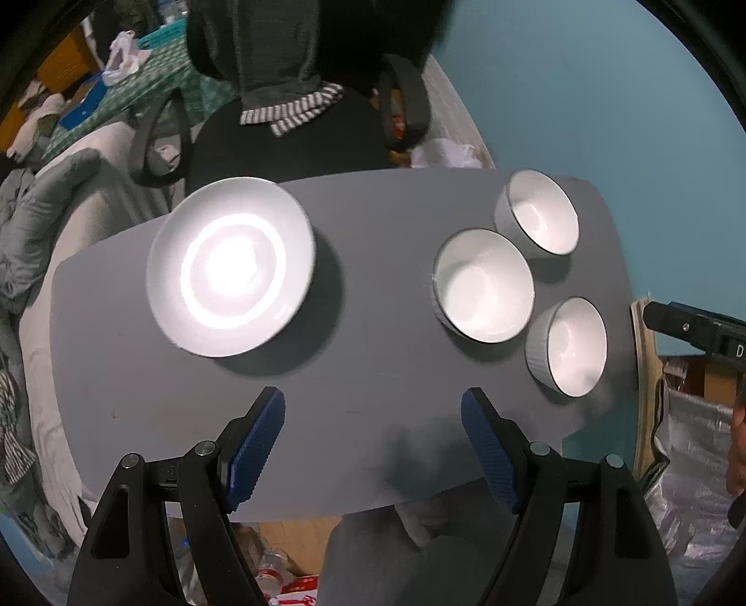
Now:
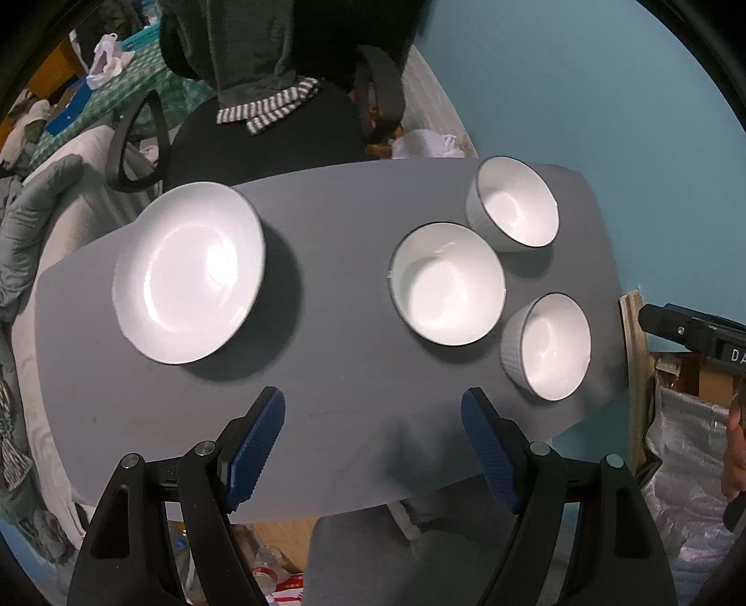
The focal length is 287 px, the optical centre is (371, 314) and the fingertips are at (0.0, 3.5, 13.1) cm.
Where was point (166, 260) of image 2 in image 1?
[206, 253]
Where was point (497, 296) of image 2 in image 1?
[526, 299]
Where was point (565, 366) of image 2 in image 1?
[583, 366]
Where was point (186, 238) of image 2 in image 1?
[227, 232]
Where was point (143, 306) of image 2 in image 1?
[180, 298]
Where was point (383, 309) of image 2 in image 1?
[421, 310]
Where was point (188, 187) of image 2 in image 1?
[230, 180]
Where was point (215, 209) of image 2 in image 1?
[259, 204]
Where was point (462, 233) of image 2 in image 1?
[496, 239]
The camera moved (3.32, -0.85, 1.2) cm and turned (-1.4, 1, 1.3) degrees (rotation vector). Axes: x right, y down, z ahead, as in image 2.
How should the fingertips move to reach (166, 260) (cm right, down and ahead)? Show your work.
In image 1: (206, 253)
Lens distortion: too large to triangulate
Depth ≈ 24.2 cm
Right of the camera ≈ -21.7 cm
Down from the camera ≈ -5.6 cm
Offset = (right, down, depth) - fingertips = (-21.7, -5.6, 24.2) - (0.0, 3.5, 13.1) = (-21.7, -9.1, 11.1) cm
If I closed now, would that point be between the fingertips? no
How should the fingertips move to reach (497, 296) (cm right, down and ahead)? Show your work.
In image 1: (526, 299)
Lens distortion: too large to triangulate
Depth ≈ 24.0 cm
Right of the camera ≈ 11.3 cm
Down from the camera ≈ -1.6 cm
Offset = (right, down, depth) - fingertips = (11.3, -1.6, 24.0) - (0.0, 3.5, 13.1) = (11.3, -5.1, 10.9) cm
If I closed now, would that point be between the fingertips? no
